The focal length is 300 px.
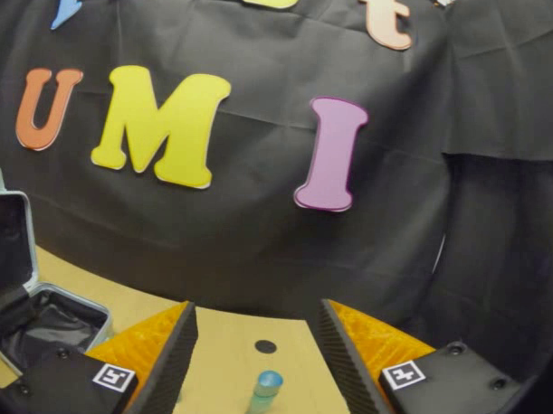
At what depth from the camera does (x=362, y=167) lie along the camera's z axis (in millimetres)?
801

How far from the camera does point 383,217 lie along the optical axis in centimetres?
84.9

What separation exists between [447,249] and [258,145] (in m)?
0.718

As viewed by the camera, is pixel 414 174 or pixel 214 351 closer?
pixel 214 351

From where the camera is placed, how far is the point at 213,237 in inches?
30.94

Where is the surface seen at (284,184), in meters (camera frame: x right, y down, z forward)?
(0.022, -0.067, 0.775)

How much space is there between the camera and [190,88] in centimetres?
71.2

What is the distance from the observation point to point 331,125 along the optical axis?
2.494ft

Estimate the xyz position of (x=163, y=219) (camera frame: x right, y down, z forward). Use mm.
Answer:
(-305, 38, 766)

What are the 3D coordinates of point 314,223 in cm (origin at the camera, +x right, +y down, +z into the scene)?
(10.6, 5.1, 81.7)

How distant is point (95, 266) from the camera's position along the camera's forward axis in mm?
788

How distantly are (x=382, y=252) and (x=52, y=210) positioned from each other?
1.052 m

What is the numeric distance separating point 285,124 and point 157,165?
0.362 metres

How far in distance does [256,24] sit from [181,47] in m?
0.226

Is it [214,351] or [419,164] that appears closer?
[214,351]

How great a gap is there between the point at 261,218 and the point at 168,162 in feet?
0.982

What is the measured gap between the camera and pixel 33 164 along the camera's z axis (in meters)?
0.716

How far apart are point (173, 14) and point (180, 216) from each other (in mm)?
685

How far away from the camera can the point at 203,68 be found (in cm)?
71.1

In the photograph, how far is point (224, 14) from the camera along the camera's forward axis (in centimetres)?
68.6
